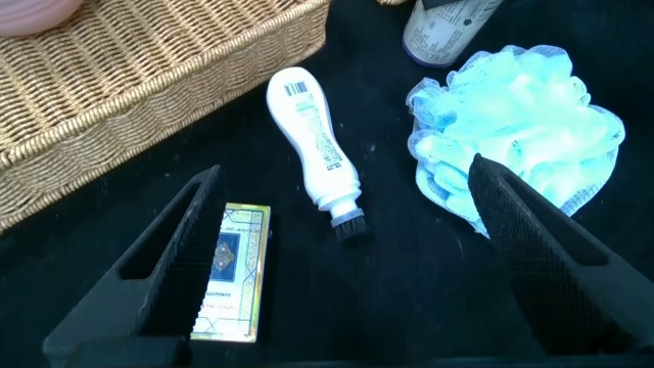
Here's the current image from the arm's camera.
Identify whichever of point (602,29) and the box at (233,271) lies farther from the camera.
point (602,29)
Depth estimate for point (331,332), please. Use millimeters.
246 mm
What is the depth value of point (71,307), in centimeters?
23.1 cm
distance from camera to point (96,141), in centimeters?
23.0 cm
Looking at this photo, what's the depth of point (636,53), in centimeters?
38.7 cm
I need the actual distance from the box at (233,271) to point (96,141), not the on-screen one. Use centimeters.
13.2 cm
